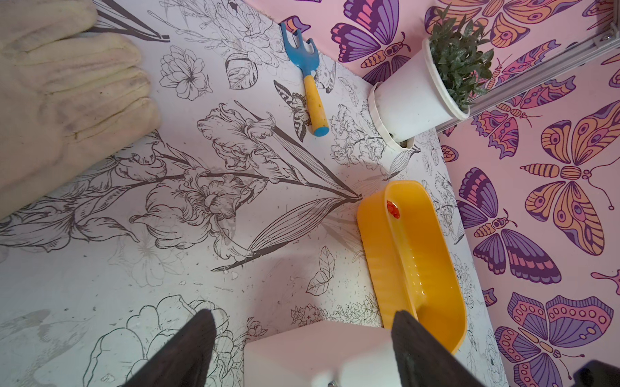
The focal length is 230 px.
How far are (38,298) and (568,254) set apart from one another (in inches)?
35.84

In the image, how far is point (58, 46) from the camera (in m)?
0.186

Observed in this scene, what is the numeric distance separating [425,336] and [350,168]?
34.8 cm

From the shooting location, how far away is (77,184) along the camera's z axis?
176 millimetres

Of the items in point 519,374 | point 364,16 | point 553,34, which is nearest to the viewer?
point 364,16

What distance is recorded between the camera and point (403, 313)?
0.299ft

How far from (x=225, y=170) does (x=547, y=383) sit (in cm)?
87.0

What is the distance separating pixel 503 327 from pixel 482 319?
12.2 centimetres

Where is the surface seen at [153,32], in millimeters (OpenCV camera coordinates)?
(-174, -168, 250)

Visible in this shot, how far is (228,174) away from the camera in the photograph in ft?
0.852

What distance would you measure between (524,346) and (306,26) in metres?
0.894

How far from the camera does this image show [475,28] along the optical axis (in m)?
0.497

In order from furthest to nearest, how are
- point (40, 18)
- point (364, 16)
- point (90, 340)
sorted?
point (364, 16), point (40, 18), point (90, 340)

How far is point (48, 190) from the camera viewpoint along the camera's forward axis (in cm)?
16.1

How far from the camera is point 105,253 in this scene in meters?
0.175

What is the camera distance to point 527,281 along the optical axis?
61.7 centimetres

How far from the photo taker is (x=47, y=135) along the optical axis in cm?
16.6

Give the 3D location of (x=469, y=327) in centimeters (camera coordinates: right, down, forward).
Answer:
(36.6, 28.9, 53.3)

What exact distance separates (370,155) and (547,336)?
0.625m

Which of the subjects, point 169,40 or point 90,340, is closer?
point 90,340

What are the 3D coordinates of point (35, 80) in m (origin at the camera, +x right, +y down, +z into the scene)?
(-0.211, -0.082, 0.171)

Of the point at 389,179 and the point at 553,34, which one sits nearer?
the point at 389,179

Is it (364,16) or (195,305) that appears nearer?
(195,305)
